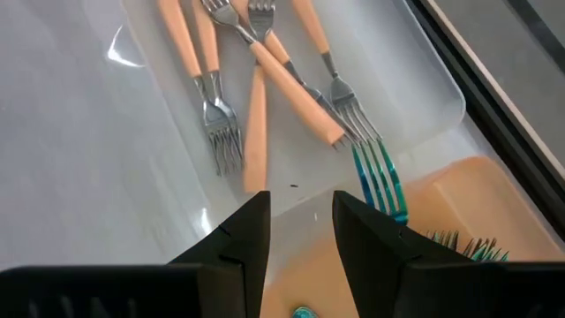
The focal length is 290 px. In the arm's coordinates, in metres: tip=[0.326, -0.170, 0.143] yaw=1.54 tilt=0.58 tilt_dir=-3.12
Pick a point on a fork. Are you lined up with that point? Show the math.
Fork: at (328, 131)
Going straight down, the gripper lands at: (299, 216)
Error right in the picture ≈ 0.024 m
Error up in the picture ≈ 0.068 m
Picture right, in the arm's axes = (cos(yaw), sin(yaw)) = (cos(1.54), sin(1.54)) = (0.031, 1.000)
Picture up, in the arm's axes = (-sin(yaw), cos(yaw)) = (-1.000, 0.031)
Move = error right × picture right + error up × picture up = 0.024 × (0.031, 1.000) + 0.068 × (-1.000, 0.031) = (-0.067, 0.026) m
Target = tip + move = (0.326, -0.170) + (-0.067, 0.026) = (0.259, -0.144) m
Length of the move = √((-0.067)² + 0.026²) = 0.072 m
Lined up (within 0.02 m)? 0.072 ≥ 0.02, so no
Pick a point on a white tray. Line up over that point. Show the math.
White tray: at (389, 63)
Going straight down, the gripper lands at: (299, 216)
Error right in the picture ≈ 0.081 m
Error up in the picture ≈ 0.134 m
Picture right, in the arm's axes = (cos(yaw), sin(yaw)) = (cos(1.54), sin(1.54)) = (0.031, 1.000)
Picture up, in the arm's axes = (-sin(yaw), cos(yaw)) = (-1.000, 0.031)
Move = error right × picture right + error up × picture up = 0.081 × (0.031, 1.000) + 0.134 × (-1.000, 0.031) = (-0.131, 0.085) m
Target = tip + move = (0.326, -0.170) + (-0.131, 0.085) = (0.195, -0.085) m
Length of the move = √((-0.131)² + 0.085²) = 0.156 m
Already lined up (within 0.02 m)? 0.156 ≥ 0.02, so no
